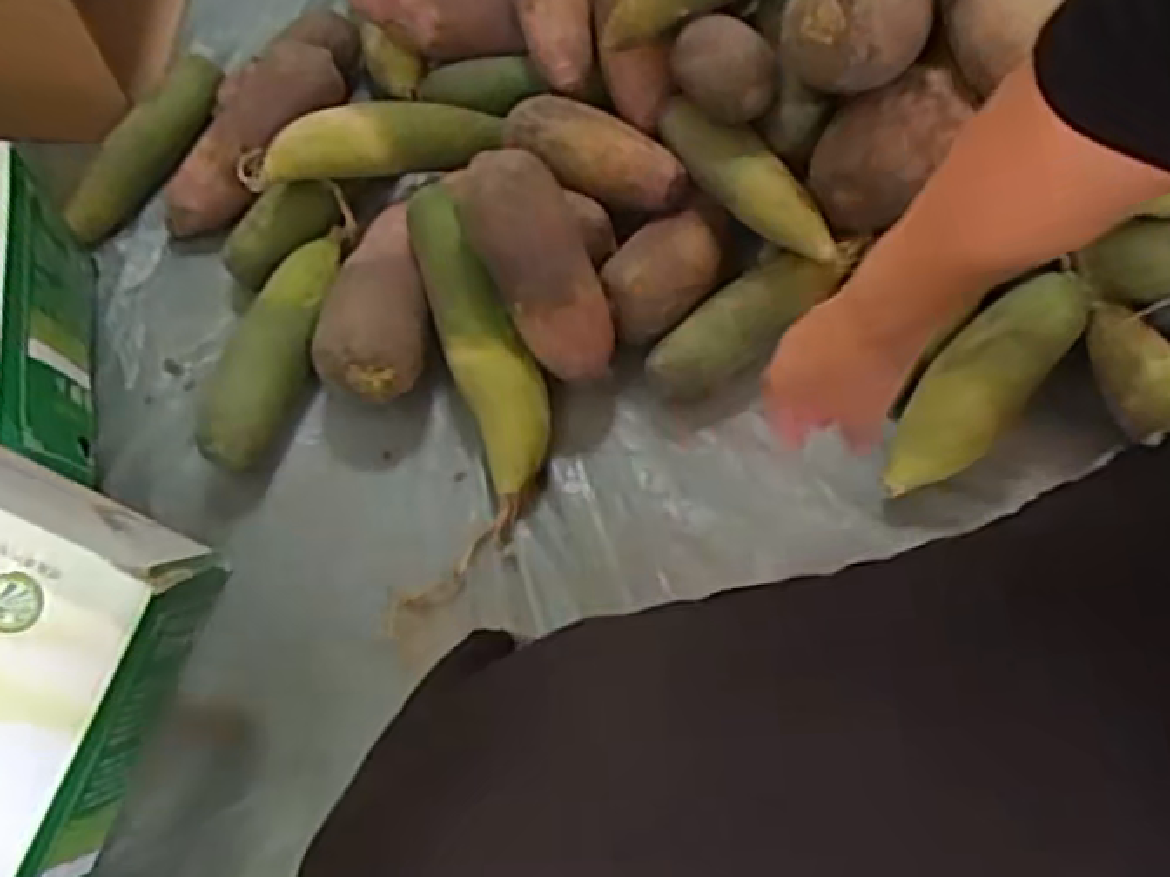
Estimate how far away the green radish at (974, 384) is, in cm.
67.6
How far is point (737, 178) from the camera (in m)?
0.715
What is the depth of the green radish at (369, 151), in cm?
79.3
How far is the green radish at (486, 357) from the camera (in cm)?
70.2
